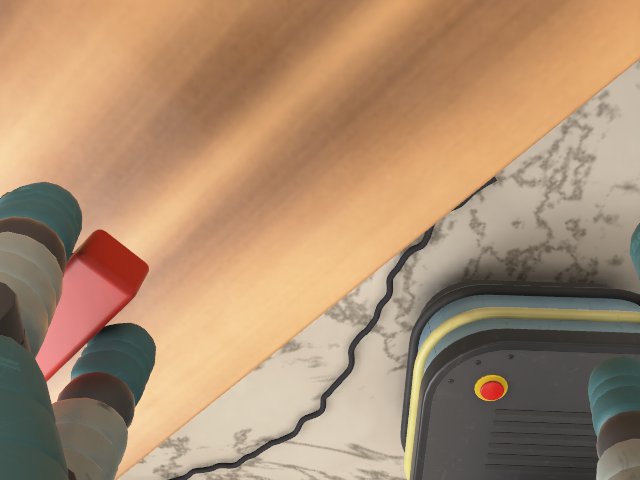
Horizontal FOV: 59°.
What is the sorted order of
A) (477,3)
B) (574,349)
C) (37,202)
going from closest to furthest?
(37,202), (477,3), (574,349)

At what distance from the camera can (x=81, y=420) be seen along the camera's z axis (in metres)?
0.107

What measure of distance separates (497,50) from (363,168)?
50 mm

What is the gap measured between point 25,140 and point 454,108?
0.131 meters

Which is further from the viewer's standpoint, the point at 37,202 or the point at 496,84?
the point at 496,84

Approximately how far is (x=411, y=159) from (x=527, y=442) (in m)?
0.817

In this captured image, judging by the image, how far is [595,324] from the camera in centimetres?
84.9

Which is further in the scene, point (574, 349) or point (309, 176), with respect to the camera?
point (574, 349)

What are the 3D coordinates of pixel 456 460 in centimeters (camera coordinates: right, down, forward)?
(21.4, 34.5, 87.9)

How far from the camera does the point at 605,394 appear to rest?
4.80 inches

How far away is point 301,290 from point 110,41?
97 mm

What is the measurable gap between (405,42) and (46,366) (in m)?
0.126

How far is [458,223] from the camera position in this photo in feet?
3.202

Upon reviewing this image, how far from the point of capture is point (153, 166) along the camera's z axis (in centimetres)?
17.6

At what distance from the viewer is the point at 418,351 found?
3.187 ft

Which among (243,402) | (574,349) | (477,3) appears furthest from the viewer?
(243,402)

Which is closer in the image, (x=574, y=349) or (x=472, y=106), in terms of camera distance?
(x=472, y=106)

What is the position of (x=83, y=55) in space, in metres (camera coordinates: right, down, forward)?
(-0.068, -0.053, 0.162)

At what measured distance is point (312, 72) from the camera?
162mm

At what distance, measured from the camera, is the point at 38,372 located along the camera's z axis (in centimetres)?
7.0

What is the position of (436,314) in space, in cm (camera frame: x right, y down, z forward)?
(19.5, 12.5, 93.9)

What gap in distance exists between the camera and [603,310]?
0.859m
